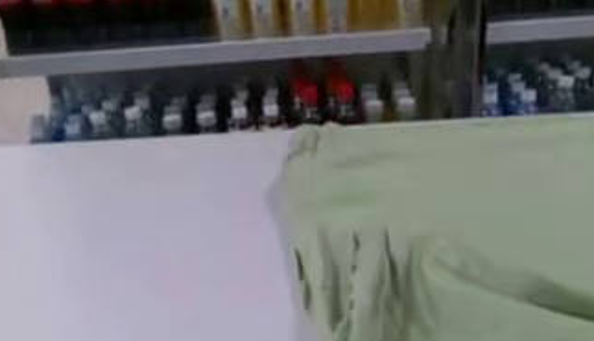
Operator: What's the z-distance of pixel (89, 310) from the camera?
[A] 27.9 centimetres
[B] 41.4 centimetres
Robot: A
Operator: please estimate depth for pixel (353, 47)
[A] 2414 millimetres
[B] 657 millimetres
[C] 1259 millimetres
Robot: C
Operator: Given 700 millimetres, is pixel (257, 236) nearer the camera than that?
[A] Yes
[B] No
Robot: A
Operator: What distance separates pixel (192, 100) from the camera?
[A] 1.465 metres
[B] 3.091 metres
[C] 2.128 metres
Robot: A
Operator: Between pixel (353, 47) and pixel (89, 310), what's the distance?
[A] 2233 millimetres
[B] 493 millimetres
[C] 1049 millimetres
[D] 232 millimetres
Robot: C
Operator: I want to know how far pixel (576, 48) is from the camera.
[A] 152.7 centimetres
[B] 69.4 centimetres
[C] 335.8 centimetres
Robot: A
